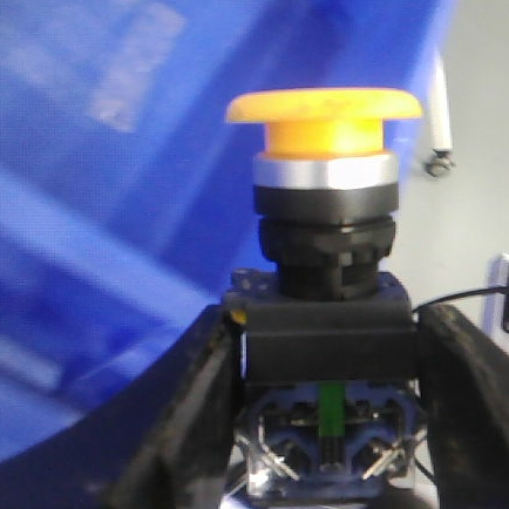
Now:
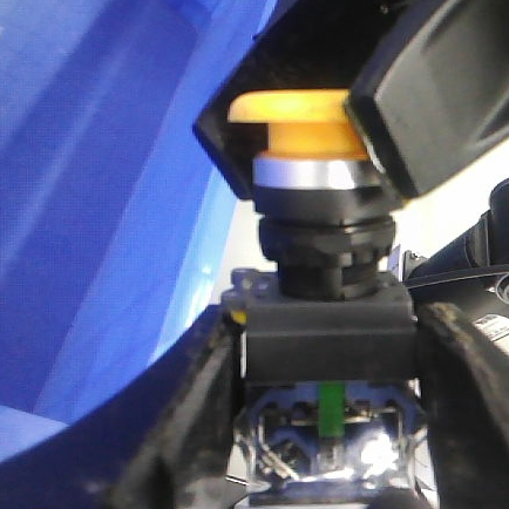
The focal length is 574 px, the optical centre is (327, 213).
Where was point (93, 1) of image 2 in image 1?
[256, 2]
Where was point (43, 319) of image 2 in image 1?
[207, 270]
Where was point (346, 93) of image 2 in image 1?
moved
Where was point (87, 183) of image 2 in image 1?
[244, 160]
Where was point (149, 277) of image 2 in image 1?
hidden
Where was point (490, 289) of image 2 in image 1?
out of view
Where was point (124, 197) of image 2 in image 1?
hidden
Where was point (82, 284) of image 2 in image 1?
[237, 245]
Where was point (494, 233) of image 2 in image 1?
out of view
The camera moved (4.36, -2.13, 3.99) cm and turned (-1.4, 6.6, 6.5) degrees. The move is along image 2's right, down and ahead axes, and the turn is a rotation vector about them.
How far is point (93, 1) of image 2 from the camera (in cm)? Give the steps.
Match in image 1: (256, 2)
Lens distortion: small
With the camera's turn undone = (256, 2) rotated by (1.4, -6.6, -6.5) degrees = (161, -6)
Parallax in x = 161 − 93 = 68 px
Pixels from centre = 161 − 327 = -166 px
Depth = (focal length × move right − pixels from centre × move ahead) / parallax = (574 × 4.36 − (-166) × 3.99) / 68 = (2502.64 − (-662.34)) / 68 = 3164.98 / 68 = 46.5 cm
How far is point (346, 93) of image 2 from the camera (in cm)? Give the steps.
Match in image 1: it moved, so can't triangulate
Depth ≈ 9.8 cm
